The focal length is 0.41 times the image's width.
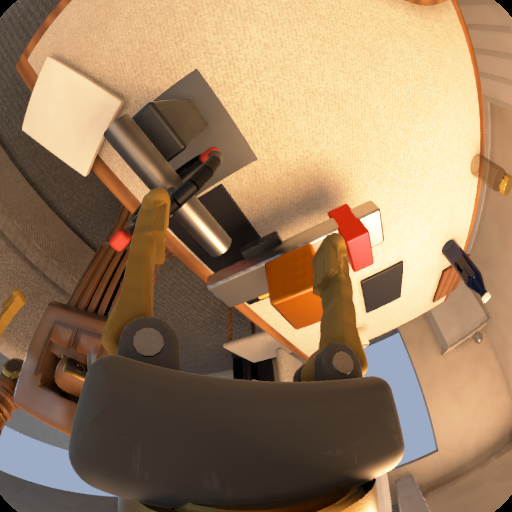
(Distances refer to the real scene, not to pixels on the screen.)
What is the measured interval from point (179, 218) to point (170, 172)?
0.043 metres

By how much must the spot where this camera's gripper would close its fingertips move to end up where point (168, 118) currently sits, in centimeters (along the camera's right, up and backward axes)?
(-7.5, 10.7, -1.8)

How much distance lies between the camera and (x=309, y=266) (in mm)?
275

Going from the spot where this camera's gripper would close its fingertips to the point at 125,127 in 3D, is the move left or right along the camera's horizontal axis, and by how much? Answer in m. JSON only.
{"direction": "left", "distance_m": 0.096}

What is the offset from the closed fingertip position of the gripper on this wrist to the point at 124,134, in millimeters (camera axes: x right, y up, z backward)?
(-97, 76, 12)

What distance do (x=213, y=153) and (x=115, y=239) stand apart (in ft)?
0.377

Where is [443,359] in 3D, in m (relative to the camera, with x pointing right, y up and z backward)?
(2.439, -1.346, -1.733)

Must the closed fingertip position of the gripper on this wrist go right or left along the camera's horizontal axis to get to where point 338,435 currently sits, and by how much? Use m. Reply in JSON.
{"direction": "right", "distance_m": 0.024}

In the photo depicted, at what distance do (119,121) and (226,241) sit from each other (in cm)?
15.1

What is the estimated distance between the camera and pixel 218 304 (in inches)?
75.78

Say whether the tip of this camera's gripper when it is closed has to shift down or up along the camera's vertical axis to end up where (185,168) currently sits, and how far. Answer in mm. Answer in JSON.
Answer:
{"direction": "up", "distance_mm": 74}

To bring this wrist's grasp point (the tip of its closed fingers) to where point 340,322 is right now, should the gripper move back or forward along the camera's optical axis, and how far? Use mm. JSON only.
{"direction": "back", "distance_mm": 51}

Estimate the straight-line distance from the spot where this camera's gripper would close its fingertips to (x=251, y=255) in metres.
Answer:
0.226

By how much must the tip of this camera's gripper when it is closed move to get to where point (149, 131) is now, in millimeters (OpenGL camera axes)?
(-91, 94, -16)

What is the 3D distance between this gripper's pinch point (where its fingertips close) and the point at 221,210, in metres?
0.287

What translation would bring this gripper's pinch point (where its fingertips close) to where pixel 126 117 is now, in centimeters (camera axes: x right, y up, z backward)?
(-9.7, 9.1, 1.5)

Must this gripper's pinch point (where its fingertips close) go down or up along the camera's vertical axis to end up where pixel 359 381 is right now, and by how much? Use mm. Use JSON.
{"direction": "down", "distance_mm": 55}

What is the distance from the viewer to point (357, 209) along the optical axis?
1.006ft

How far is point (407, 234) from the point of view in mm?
485

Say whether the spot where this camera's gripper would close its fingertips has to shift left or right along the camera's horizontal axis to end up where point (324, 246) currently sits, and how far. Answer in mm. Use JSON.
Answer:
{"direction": "right", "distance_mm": 50}
